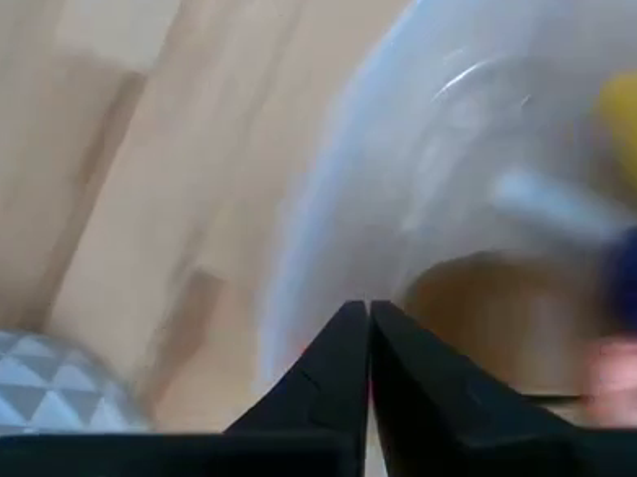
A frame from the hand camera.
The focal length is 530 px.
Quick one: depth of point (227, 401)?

17.8 cm.

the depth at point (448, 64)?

17.1 cm.

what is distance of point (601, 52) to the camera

16.4 cm.

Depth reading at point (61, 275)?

18.9 cm.

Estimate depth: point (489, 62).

16.9 cm.

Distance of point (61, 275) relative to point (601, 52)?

19.7 cm.

